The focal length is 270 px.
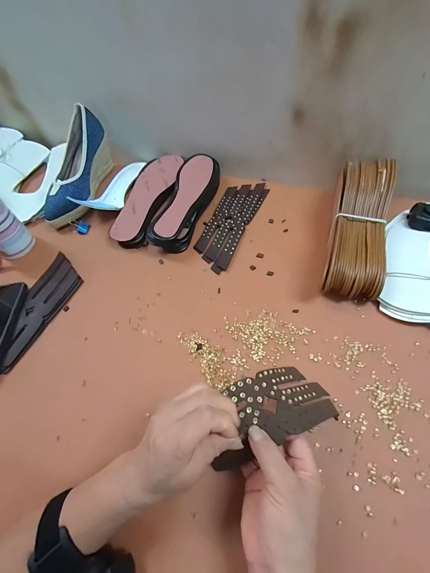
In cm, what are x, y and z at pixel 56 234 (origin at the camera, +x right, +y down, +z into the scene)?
(-31.2, -10.1, 52.6)

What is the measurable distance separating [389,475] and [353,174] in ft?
1.34

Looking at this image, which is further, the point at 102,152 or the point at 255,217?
the point at 102,152

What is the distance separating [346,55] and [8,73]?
655 mm

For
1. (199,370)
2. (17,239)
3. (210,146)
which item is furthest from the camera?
(210,146)

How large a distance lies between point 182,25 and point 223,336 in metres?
0.53

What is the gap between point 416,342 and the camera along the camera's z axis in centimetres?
36.2

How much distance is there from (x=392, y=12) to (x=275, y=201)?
0.28 m

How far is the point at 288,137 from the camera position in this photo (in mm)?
477

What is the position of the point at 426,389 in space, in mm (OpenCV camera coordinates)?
(260, 126, 331)

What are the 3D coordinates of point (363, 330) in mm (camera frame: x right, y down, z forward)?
(209, 62, 378)

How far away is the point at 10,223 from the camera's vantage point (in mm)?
464

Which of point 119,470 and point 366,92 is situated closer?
point 119,470

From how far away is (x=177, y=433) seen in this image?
220 millimetres

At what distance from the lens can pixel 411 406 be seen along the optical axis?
32.2 centimetres

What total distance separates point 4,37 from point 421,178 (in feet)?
2.76

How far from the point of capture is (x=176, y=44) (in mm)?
474

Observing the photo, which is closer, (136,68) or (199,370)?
(199,370)

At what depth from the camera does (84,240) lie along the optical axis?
514 mm

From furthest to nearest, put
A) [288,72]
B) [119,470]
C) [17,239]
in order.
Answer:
[17,239], [288,72], [119,470]

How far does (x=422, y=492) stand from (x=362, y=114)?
0.51 meters

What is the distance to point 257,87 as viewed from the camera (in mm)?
514

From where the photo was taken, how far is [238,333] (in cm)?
39.1
